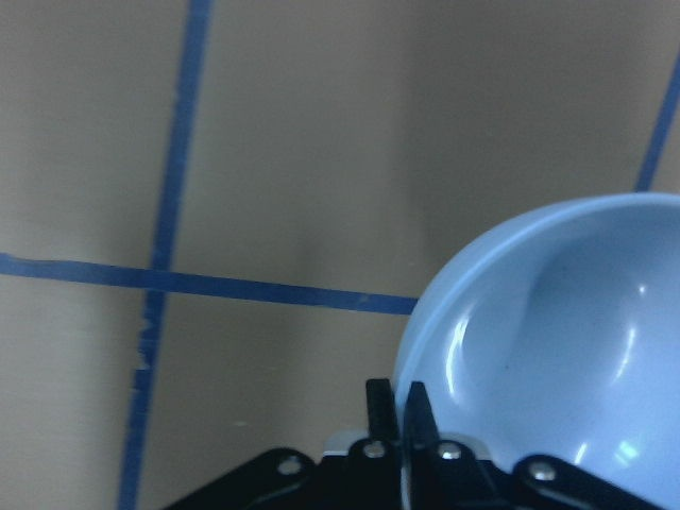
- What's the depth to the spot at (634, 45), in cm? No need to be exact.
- 25 centimeters
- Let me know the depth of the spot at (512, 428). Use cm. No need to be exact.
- 21 centimeters
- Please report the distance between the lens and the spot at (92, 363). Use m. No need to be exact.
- 0.25 meters
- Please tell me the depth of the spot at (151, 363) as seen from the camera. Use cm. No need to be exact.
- 25 centimeters
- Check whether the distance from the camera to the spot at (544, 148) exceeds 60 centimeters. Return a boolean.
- false
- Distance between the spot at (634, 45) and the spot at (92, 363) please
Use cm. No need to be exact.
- 32 centimeters
